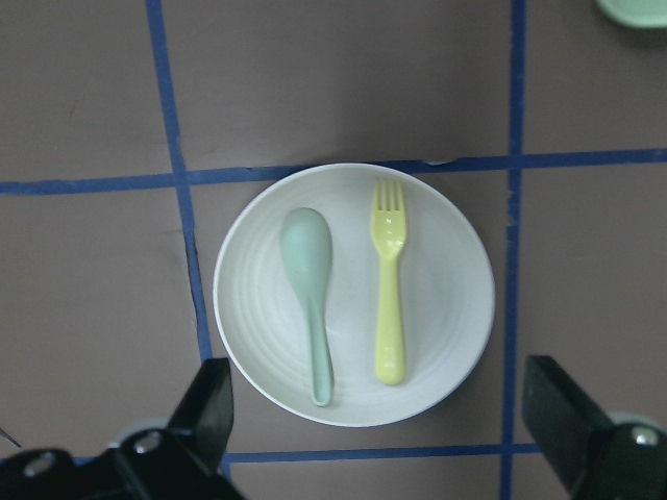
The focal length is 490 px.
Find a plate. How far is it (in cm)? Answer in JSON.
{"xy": [445, 268], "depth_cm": 36.7}
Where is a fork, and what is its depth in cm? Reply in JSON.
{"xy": [388, 214], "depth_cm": 34.8}
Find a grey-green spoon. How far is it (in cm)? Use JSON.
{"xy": [304, 236], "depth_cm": 34.9}
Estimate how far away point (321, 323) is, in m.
0.38
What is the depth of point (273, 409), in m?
0.41
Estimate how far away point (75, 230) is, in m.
0.36
